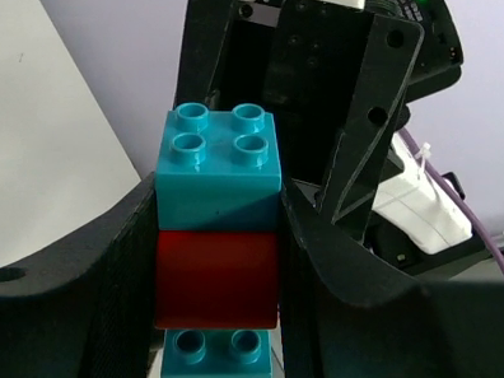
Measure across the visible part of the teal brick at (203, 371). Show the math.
Actual size ≈ 2.9 cm
Edges: (162, 371), (271, 371)
Size in the image = 271 - 162 = 109 px
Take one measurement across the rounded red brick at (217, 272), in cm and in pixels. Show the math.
Actual size ≈ 2.3 cm
Edges: (217, 232), (217, 327)
Size in the image = 327 - 232 = 95 px
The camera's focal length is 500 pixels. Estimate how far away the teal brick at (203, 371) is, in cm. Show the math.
Depth = focal length · actual size / size in the image = 500 · 2.9 / 109 = 13.3 cm
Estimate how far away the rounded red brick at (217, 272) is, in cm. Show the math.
Depth = focal length · actual size / size in the image = 500 · 2.3 / 95 = 12.1 cm
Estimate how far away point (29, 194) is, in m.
0.59
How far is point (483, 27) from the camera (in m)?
0.74
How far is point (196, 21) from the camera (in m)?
0.21
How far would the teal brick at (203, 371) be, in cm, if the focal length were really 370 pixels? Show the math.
Depth = focal length · actual size / size in the image = 370 · 2.9 / 109 = 9.8 cm
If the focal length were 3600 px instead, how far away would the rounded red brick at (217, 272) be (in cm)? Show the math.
Depth = focal length · actual size / size in the image = 3600 · 2.3 / 95 = 87.2 cm
